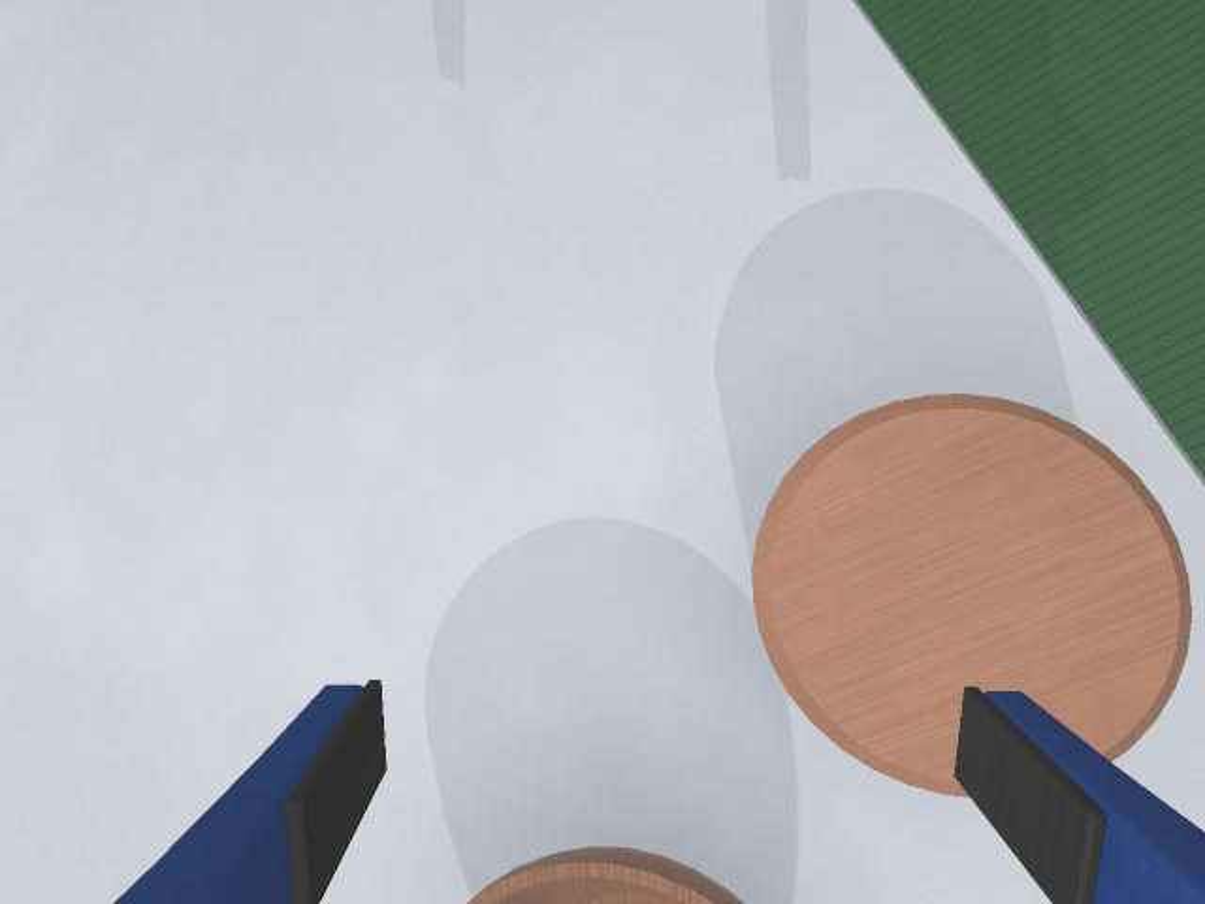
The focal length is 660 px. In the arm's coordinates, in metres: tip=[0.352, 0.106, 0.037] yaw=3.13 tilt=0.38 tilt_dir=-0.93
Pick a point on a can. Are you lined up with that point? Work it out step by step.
Can: pixel (968, 582)
Going straight down, the gripper lands at: (712, 639)
Error right in the image ≈ 0.056 m
Error up in the image ≈ 0.020 m
Image right, in the arm's axes = (cos(yaw), sin(yaw)) = (cos(3.13), sin(3.13)) = (-1.000, 0.012)
Image up, in the arm's axes = (-sin(yaw), cos(yaw)) = (-0.012, -1.000)
Move = error right · image right + error up · image up = 0.056 · (-1.000, 0.012) + 0.020 · (-0.012, -1.000) = (-0.056, -0.019) m
Goal = tip + move = (0.352, 0.106) + (-0.056, -0.019) = (0.296, 0.087) m
Length of the move = √((-0.056)² + (-0.019)²) = 0.059 m
Lined up (within 0.02 m)? 0.059 ≥ 0.02, so no
